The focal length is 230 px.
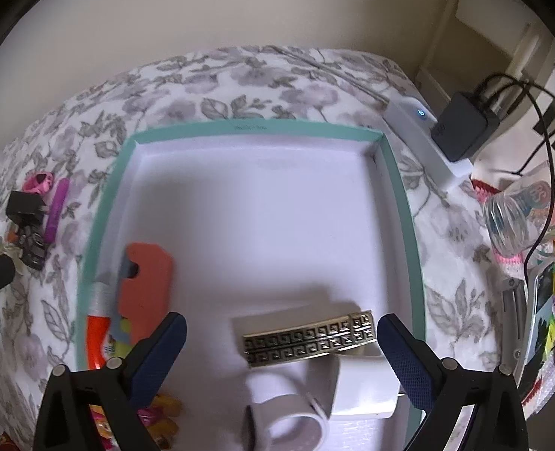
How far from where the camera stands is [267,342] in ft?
0.383

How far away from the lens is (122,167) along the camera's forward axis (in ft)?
0.538

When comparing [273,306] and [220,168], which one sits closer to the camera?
[273,306]

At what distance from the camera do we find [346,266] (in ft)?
0.503

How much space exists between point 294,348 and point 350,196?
12.2 centimetres

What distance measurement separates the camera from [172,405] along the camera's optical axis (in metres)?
0.100

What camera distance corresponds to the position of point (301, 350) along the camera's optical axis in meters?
0.115

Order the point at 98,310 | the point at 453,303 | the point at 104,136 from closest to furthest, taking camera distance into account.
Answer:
1. the point at 98,310
2. the point at 453,303
3. the point at 104,136

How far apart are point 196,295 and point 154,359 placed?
0.076 m

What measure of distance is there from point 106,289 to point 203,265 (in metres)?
0.078

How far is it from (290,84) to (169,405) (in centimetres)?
33.1

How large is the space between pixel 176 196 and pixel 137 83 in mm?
268

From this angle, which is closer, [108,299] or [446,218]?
[108,299]

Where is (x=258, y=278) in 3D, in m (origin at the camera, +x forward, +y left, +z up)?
(0.149, 0.013, -0.034)

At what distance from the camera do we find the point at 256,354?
11.3 cm

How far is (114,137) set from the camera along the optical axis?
0.213 meters

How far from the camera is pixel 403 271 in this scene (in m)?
0.142

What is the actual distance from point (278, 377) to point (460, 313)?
6.18 inches

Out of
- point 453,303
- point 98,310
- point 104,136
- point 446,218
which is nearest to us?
point 98,310

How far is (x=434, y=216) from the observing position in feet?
0.575

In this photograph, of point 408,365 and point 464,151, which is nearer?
point 408,365

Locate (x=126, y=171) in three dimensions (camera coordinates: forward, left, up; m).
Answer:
(0.169, 0.133, 0.051)

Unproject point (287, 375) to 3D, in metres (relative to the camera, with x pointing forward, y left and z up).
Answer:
(0.122, -0.006, -0.093)
